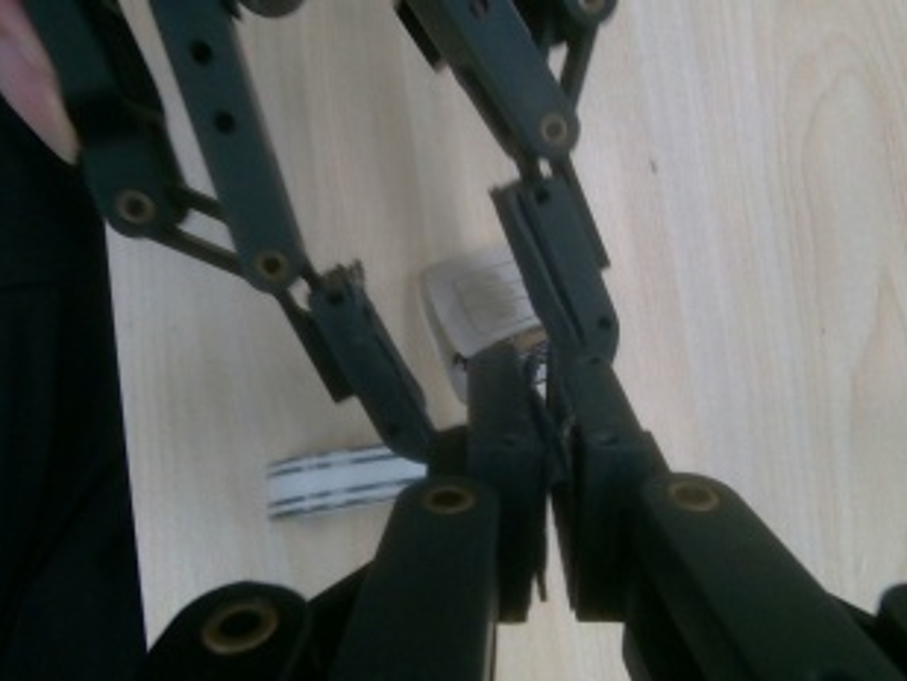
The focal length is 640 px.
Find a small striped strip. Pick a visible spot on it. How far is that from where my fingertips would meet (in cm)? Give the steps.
Where the fingertips would meet: pixel (524, 389), depth ≈ 11.2 cm
Small striped strip: pixel (339, 482), depth ≈ 20.6 cm
Ahead = object depth - fingertip depth = 20.6 - 11.2 = 9.4 cm
Right of the fingertips ≈ -5.2 cm
Down from the fingertips ≈ 3.6 cm
Straight-line distance = sqrt(ahead^2 + right^2 + down^2) = sqrt(9.4^2 + (-5.2)^2 + 3.6^2) = 11.3 cm
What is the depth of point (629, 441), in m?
0.078
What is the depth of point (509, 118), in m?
0.114
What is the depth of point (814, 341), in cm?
20.8
